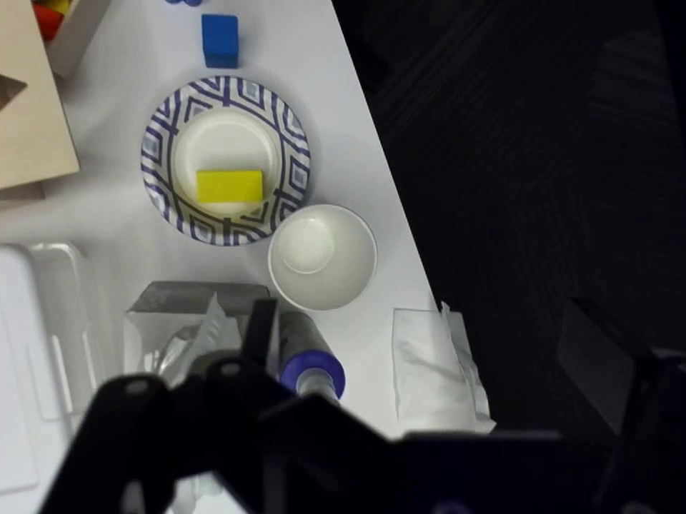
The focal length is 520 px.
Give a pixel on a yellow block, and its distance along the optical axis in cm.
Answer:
(229, 186), 48.2 cm

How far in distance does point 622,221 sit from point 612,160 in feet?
0.573

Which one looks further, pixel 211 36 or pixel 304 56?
pixel 304 56

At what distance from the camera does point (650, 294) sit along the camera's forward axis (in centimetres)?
156.0

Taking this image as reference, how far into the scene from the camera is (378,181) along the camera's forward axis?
0.543 meters

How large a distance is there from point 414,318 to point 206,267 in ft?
0.741

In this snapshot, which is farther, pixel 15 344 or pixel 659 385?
pixel 15 344

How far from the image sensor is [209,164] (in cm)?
49.8

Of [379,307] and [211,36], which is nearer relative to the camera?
[211,36]

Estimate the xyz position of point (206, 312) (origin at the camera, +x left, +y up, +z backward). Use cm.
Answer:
(10.3, -4.2, -39.0)

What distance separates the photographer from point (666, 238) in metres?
1.548

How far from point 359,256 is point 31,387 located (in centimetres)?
27.7

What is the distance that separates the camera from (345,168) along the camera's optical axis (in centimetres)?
53.4

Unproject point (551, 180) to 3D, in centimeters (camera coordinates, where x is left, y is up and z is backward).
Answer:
(-56.3, 20.6, -145.2)

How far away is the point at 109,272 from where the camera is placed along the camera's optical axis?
0.495 meters

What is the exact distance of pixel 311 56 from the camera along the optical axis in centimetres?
51.2

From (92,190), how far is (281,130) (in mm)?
188

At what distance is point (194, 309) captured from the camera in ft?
1.330
